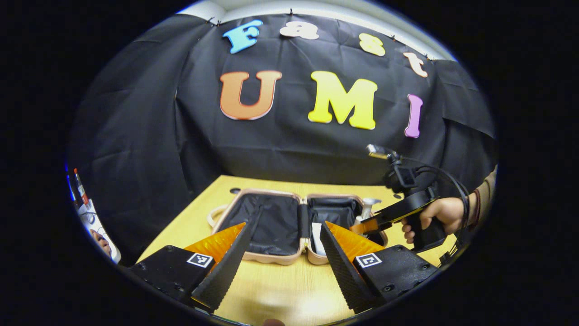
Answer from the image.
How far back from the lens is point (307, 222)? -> 34.0 cm
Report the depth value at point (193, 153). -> 65.5 cm
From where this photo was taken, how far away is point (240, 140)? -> 64.5 cm
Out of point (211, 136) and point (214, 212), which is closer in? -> point (214, 212)
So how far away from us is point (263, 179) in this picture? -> 71.4 cm
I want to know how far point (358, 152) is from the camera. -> 64.2 cm
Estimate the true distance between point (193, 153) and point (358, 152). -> 85.9 cm
